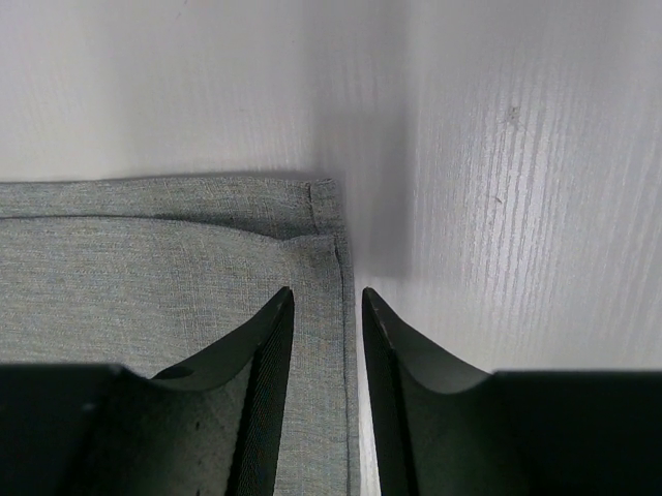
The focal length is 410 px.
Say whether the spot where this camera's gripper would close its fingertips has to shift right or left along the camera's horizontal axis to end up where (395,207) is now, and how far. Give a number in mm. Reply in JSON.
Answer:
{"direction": "right", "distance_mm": 26}

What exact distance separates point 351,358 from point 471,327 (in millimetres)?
52

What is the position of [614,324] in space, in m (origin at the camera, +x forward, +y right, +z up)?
(0.151, 0.106, -0.029)

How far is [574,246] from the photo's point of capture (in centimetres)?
14.3

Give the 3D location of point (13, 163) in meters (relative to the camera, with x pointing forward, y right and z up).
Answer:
(0.170, -0.135, 0.036)

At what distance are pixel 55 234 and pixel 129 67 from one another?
0.08 metres

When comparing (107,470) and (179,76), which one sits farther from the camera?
(179,76)

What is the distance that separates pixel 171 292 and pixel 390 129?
11.7 centimetres

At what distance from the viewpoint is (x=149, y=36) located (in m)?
0.14

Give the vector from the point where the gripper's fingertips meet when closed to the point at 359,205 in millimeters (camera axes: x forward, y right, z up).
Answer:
(1, 13, 34)

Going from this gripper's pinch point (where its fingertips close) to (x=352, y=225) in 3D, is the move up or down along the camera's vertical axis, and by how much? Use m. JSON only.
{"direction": "up", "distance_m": 0.026}

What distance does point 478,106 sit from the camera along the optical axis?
0.429ft

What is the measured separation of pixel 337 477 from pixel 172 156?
172 mm

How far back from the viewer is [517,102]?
128 mm

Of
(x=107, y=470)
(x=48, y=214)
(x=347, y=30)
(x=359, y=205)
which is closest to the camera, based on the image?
(x=107, y=470)

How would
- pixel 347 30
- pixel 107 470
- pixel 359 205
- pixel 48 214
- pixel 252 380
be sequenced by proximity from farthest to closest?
pixel 48 214, pixel 359 205, pixel 347 30, pixel 252 380, pixel 107 470

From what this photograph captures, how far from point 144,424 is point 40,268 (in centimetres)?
19.0

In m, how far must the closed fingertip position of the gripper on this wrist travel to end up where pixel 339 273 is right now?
0.01

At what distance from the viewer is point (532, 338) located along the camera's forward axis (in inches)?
6.27

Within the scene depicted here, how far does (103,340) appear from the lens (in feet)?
0.65

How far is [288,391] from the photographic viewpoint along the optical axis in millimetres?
190

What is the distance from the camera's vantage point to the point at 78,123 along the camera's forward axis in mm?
158

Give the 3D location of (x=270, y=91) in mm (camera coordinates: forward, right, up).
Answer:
(140, -22, 54)

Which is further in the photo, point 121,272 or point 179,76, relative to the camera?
point 121,272

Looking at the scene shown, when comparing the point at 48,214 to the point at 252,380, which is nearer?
the point at 252,380

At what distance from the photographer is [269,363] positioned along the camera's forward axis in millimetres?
92

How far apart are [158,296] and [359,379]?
0.10 m
